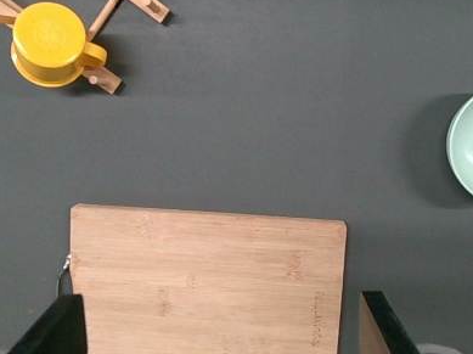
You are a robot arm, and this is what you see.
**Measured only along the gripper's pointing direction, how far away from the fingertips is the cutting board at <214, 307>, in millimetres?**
390 millimeters

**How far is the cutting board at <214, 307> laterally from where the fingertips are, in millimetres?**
Left: 38 millimeters

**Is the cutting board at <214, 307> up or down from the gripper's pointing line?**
Down

